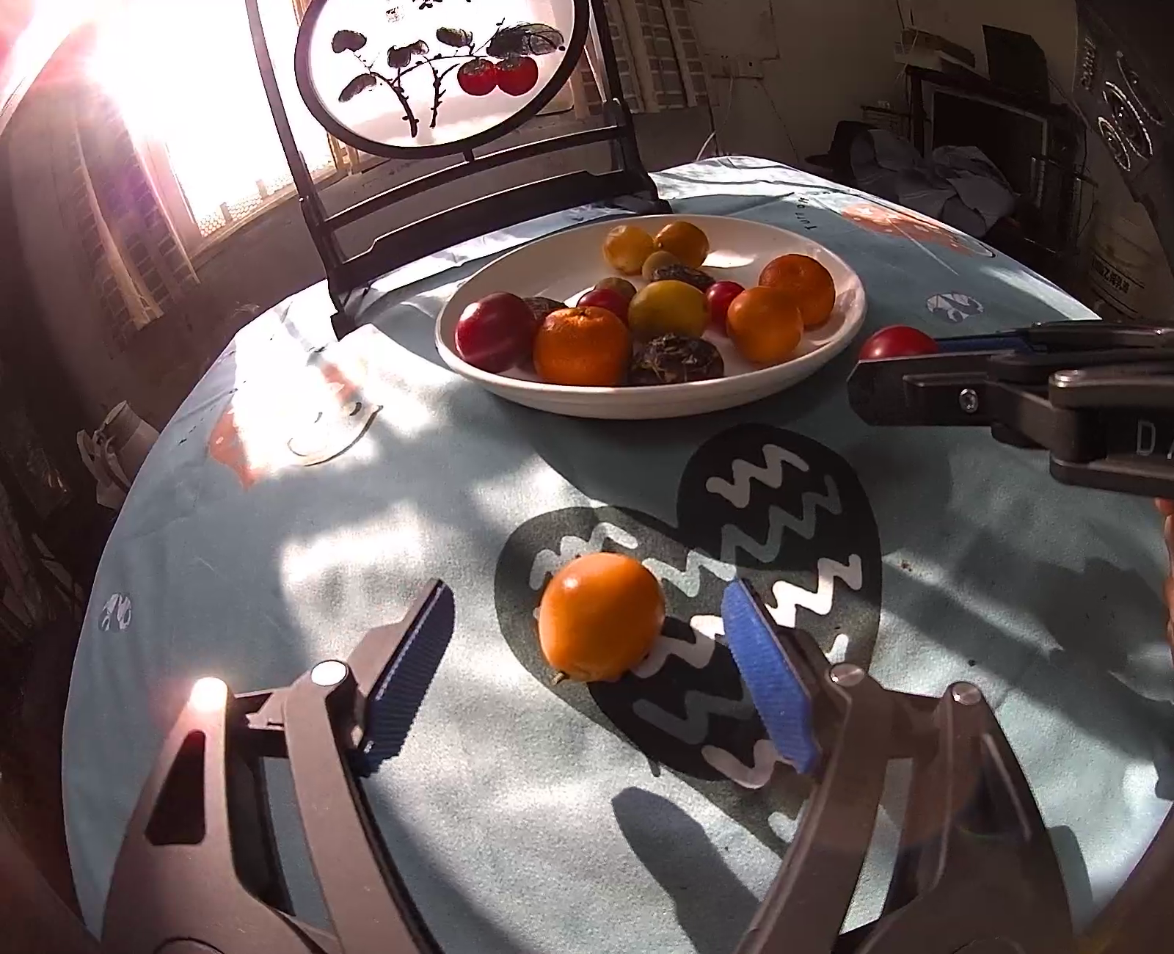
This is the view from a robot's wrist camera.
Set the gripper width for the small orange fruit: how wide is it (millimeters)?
about 37 mm
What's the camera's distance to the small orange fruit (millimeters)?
about 116 mm
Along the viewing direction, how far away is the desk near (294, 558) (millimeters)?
about 181 mm
